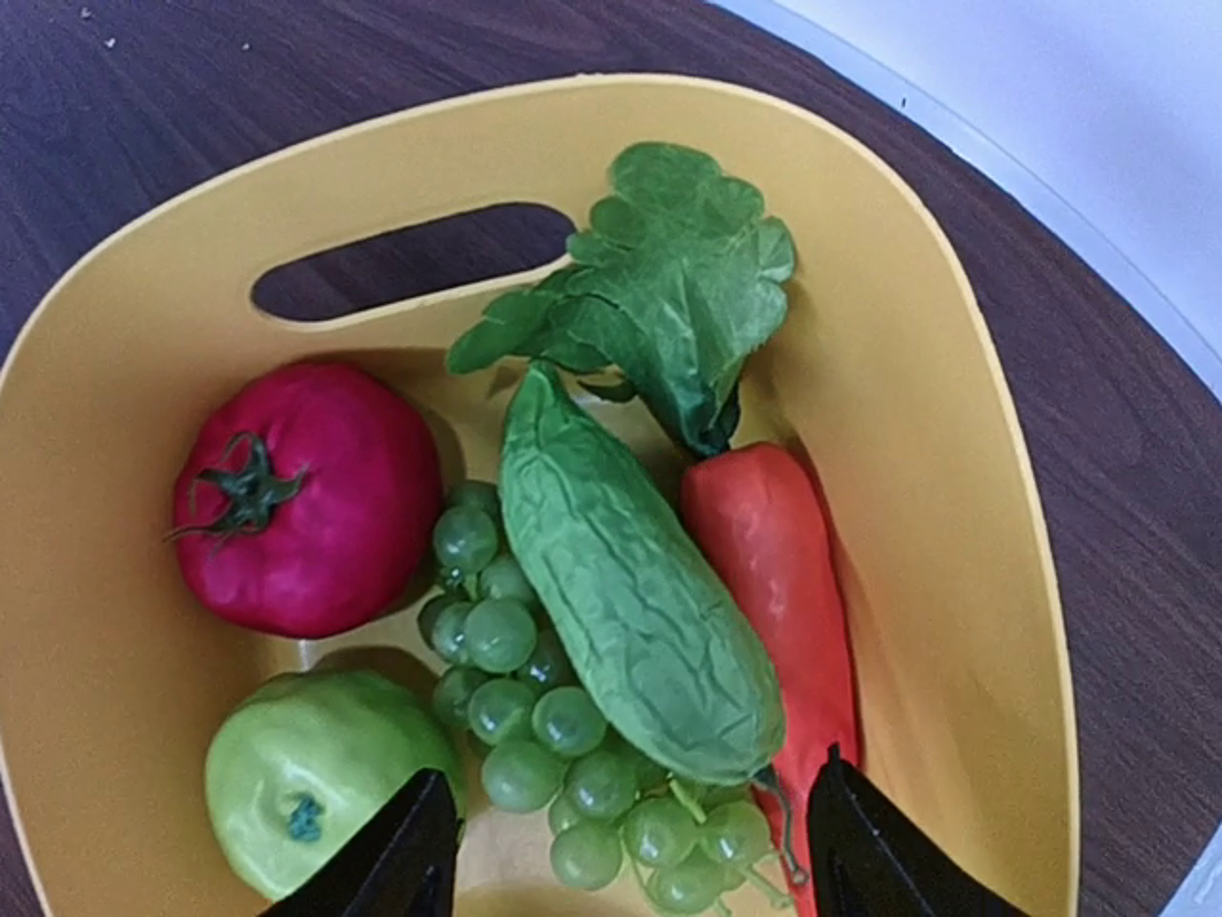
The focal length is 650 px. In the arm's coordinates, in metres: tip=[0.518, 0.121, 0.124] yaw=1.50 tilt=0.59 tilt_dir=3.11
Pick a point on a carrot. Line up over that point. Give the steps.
Carrot: pixel (749, 501)
Spot straight below the gripper: (634, 748)
Offset right in the image ≈ 0.029 m
Offset up in the image ≈ 0.054 m
Image right, in the arm's axes = (cos(yaw), sin(yaw)) = (cos(1.50), sin(1.50)) = (0.071, 0.997)
Image up, in the arm's axes = (-sin(yaw), cos(yaw)) = (-0.997, 0.071)
Move = offset right × image right + offset up × image up = 0.029 × (0.071, 0.997) + 0.054 × (-0.997, 0.071) = (-0.052, 0.033) m
New position = tip + move = (0.518, 0.121) + (-0.052, 0.033) = (0.466, 0.154) m
Distance to move = √((-0.052)² + 0.033²) = 0.062 m
Already lined up (within 0.02 m)? 0.062 ≥ 0.02, so no
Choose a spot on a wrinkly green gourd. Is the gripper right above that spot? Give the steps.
Wrinkly green gourd: pixel (673, 663)
Spot straight below the gripper: (634, 748)
Offset right in the image ≈ 0.008 m
Offset up in the image ≈ 0.018 m
Image right, in the arm's axes = (cos(yaw), sin(yaw)) = (cos(1.50), sin(1.50)) = (0.071, 0.997)
Image up, in the arm's axes = (-sin(yaw), cos(yaw)) = (-0.997, 0.071)
Move = offset right × image right + offset up × image up = 0.008 × (0.071, 0.997) + 0.018 × (-0.997, 0.071) = (-0.017, 0.009) m
New position = tip + move = (0.518, 0.121) + (-0.017, 0.009) = (0.501, 0.130) m
Distance to move = √((-0.017)² + 0.009²) = 0.019 m
Lined up (within 0.02 m)? 0.019 < 0.02, so yes
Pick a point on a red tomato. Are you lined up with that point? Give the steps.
Red tomato: pixel (308, 488)
Spot straight below the gripper: (634, 748)
Offset right in the image ≈ -0.078 m
Offset up in the image ≈ 0.056 m
Image right, in the arm's axes = (cos(yaw), sin(yaw)) = (cos(1.50), sin(1.50)) = (0.071, 0.997)
Image up, in the arm's axes = (-sin(yaw), cos(yaw)) = (-0.997, 0.071)
Move = offset right × image right + offset up × image up = -0.078 × (0.071, 0.997) + 0.056 × (-0.997, 0.071) = (-0.061, -0.074) m
New position = tip + move = (0.518, 0.121) + (-0.061, -0.074) = (0.457, 0.047) m
Distance to move = √((-0.061)² + (-0.074)²) = 0.096 m
Lined up (within 0.02 m)? 0.096 ≥ 0.02, so no
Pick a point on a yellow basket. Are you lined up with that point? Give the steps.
Yellow basket: pixel (121, 677)
Spot straight below the gripper: (634, 748)
Offset right in the image ≈ -0.133 m
Offset up in the image ≈ 0.005 m
Image right, in the arm's axes = (cos(yaw), sin(yaw)) = (cos(1.50), sin(1.50)) = (0.071, 0.997)
Image up, in the arm's axes = (-sin(yaw), cos(yaw)) = (-0.997, 0.071)
Move = offset right × image right + offset up × image up = -0.133 × (0.071, 0.997) + 0.005 × (-0.997, 0.071) = (-0.014, -0.132) m
New position = tip + move = (0.518, 0.121) + (-0.014, -0.132) = (0.504, -0.011) m
Distance to move = √((-0.014)² + (-0.132)²) = 0.133 m
Lined up (within 0.02 m)? 0.133 ≥ 0.02, so no
